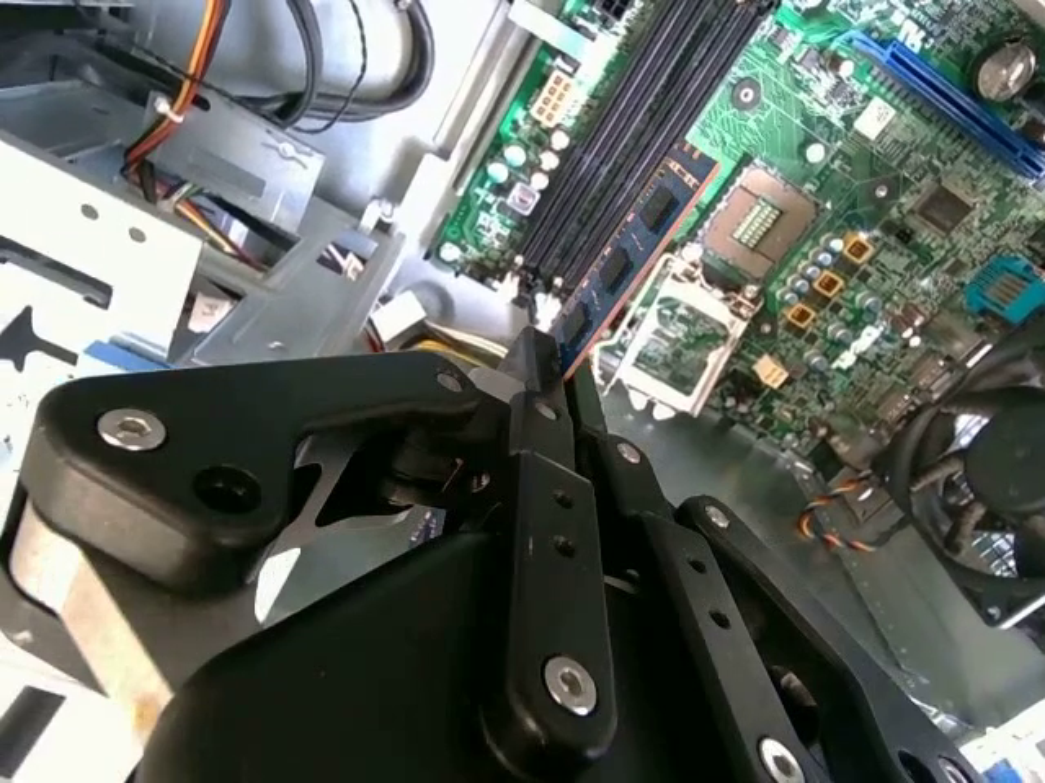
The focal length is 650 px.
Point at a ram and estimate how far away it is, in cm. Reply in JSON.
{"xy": [634, 242], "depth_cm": 13.3}
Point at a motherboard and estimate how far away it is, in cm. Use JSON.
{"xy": [786, 98], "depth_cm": 25.9}
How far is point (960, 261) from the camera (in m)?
0.29
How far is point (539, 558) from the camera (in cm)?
7.6
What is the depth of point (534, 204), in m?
0.27
